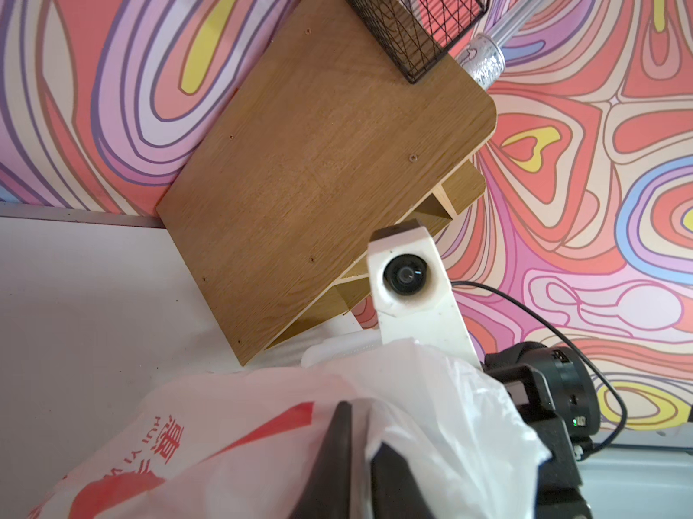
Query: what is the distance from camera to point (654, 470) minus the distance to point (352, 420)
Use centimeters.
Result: My estimate is 12.1 cm.
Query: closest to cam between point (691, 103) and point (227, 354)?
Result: Going with point (227, 354).
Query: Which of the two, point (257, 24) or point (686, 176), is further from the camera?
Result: Point (686, 176) is deeper.
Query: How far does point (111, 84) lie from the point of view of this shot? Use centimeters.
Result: 31.0 cm.
